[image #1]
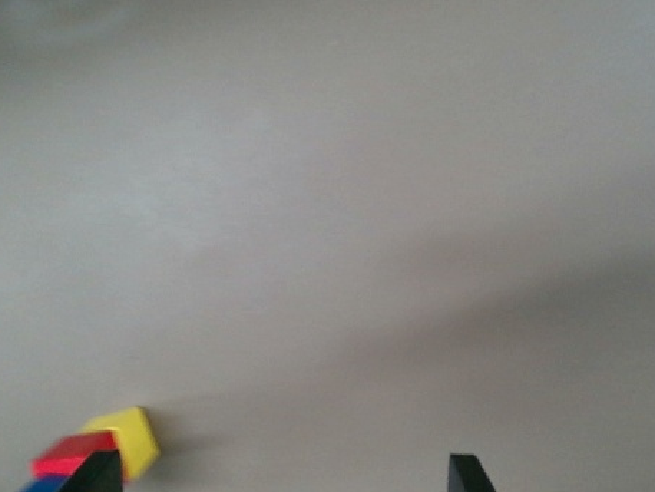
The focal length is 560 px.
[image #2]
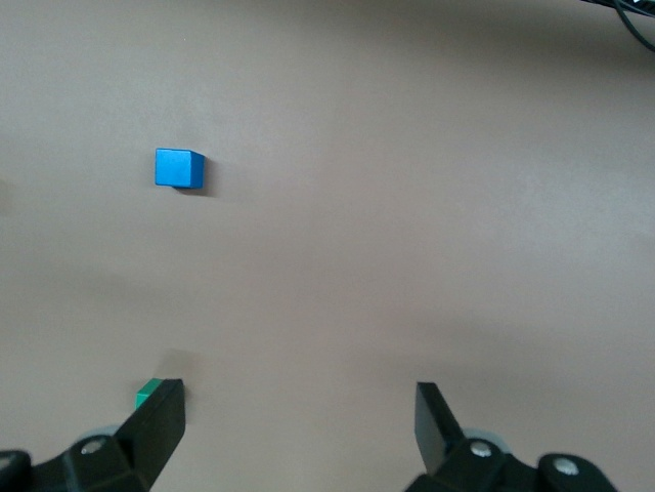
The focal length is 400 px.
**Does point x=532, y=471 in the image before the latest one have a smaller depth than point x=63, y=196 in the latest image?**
yes

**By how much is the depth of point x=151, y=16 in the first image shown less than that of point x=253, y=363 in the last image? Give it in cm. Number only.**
12.8

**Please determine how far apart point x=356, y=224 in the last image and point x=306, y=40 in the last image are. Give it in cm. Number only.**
26.8

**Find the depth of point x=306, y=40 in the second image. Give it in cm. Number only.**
55.2

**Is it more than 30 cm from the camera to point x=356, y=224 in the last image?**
yes

